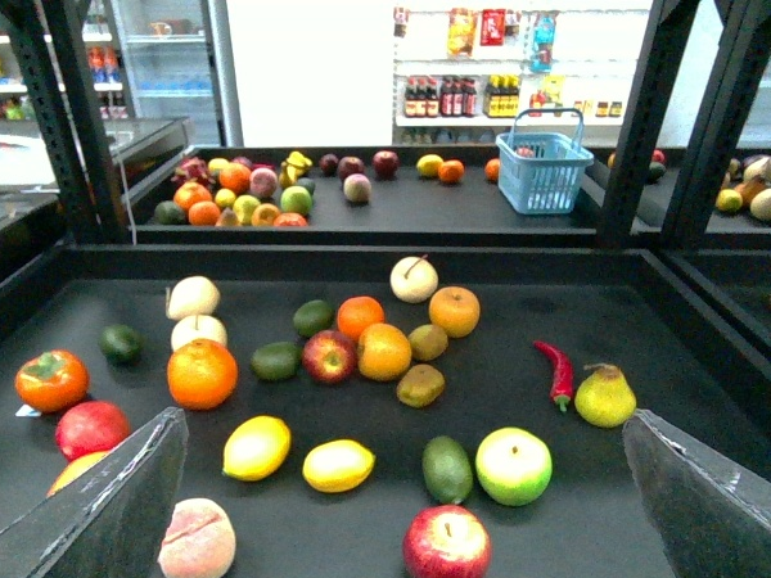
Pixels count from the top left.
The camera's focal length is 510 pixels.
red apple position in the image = (x=446, y=550)
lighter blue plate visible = No
